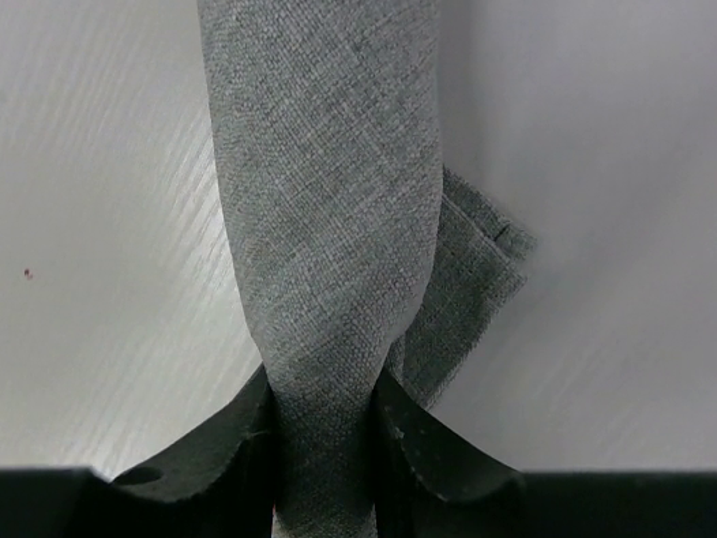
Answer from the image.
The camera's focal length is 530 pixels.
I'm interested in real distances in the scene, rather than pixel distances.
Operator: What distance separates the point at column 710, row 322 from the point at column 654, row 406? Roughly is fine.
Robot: 3 cm.
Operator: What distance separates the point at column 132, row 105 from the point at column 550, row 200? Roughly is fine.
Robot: 11 cm.
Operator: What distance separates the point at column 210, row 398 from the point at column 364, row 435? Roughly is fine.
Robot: 7 cm.
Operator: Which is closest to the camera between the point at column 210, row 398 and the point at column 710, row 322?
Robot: The point at column 710, row 322.
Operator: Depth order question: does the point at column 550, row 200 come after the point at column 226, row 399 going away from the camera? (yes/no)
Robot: No.
